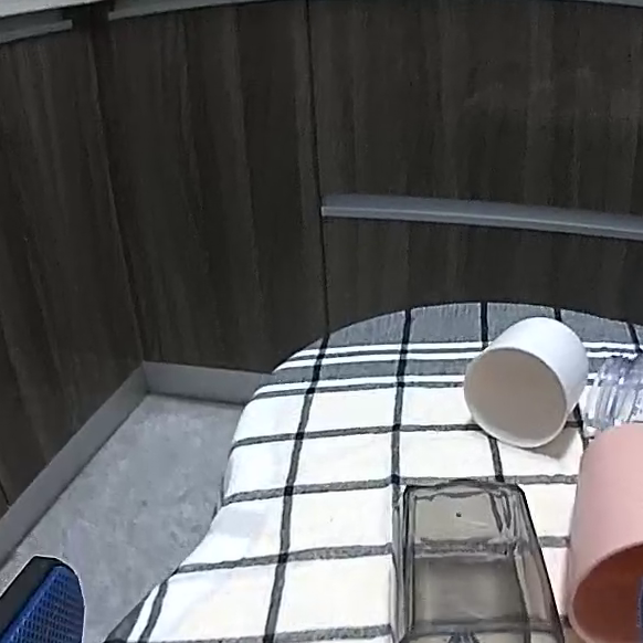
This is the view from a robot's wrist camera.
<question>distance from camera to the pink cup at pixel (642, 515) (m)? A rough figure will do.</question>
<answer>Around 0.27 metres.</answer>
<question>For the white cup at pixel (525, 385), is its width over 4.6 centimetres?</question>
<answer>Yep</answer>
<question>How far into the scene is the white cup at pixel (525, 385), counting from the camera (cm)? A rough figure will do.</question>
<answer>40 centimetres from the camera.</answer>
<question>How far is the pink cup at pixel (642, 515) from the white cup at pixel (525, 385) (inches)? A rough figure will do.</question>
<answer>Estimated: 6 inches.</answer>
